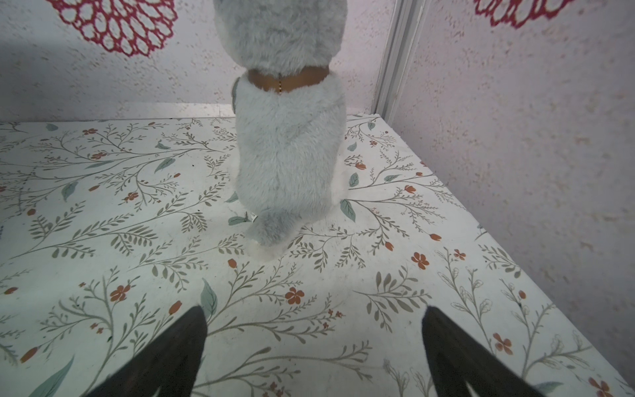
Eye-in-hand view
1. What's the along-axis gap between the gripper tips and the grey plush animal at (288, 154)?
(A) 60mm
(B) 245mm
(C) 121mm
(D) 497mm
C
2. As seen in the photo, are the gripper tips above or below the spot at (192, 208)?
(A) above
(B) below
B
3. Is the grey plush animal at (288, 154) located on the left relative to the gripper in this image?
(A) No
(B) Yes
B
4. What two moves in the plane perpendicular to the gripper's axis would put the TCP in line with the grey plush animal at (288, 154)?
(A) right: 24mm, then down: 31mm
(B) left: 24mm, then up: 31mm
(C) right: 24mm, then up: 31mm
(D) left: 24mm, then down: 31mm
B
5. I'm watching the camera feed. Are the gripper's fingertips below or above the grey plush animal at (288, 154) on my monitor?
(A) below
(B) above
A
